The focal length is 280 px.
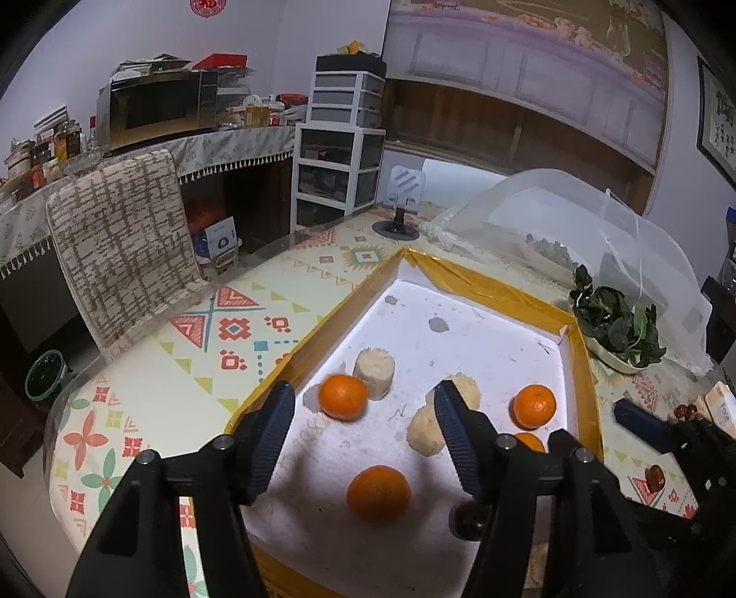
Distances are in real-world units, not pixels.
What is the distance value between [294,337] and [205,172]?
1.09m

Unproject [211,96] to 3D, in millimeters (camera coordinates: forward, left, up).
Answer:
(792, 644, 905)

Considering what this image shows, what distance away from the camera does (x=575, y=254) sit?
18.95 inches

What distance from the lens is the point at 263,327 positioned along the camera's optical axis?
0.25m

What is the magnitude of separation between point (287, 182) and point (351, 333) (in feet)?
4.73

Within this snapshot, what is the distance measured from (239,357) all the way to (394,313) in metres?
0.16

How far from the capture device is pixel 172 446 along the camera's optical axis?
0.14 meters

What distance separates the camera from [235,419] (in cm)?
13.0

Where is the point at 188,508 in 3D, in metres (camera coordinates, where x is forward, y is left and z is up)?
(0.115, 0.107, -0.118)

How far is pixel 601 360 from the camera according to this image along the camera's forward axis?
10.82 inches

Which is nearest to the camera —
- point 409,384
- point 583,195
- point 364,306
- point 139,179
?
point 409,384

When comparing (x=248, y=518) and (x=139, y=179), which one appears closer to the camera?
(x=248, y=518)

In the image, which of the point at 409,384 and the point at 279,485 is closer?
the point at 279,485

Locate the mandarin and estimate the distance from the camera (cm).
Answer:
[343, 396], 17.0 cm

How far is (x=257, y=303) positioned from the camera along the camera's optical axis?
10.82 inches

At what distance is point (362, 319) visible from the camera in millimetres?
273

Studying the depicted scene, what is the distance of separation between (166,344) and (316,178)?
1368mm

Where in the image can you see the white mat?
(459,340)

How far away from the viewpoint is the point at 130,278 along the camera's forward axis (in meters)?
0.55
